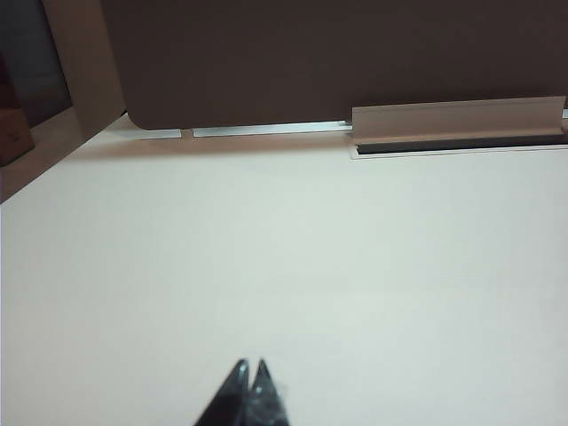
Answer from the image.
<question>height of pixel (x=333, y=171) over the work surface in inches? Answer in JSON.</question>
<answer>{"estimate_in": 0.0}</answer>
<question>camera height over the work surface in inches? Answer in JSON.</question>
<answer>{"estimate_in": 9.3}</answer>
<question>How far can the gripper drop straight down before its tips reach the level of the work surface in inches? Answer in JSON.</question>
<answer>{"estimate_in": 6.2}</answer>
